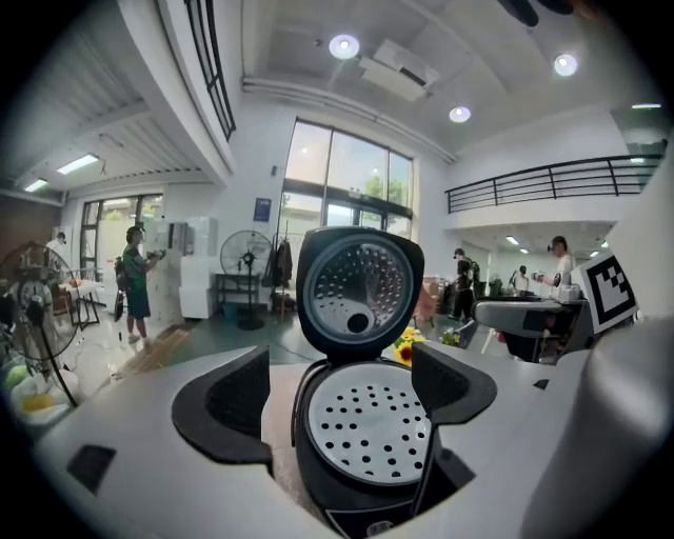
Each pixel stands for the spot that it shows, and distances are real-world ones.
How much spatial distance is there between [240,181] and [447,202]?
5.411 meters

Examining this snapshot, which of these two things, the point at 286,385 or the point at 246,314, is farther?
the point at 246,314

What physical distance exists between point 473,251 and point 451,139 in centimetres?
393.1

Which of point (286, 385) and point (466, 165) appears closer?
point (286, 385)

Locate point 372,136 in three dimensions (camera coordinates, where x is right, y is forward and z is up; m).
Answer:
(0.767, 3.417, 3.425)

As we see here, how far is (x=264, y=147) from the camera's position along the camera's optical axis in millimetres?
2525

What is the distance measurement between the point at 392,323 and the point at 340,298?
0.134 m

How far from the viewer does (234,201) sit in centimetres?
243.6

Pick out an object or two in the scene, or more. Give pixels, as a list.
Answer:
- steamer tray [369, 421]

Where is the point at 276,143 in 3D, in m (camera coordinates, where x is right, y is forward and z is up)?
(-1.328, 2.603, 2.512)

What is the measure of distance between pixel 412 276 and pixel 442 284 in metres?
3.739

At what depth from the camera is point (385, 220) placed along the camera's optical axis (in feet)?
12.856

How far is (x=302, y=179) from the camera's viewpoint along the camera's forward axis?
3.054 meters

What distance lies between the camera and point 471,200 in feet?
11.601

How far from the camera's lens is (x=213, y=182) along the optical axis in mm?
2146

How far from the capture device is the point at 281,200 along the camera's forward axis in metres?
2.890

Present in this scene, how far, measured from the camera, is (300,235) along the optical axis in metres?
3.089

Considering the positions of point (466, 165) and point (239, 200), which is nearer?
point (239, 200)
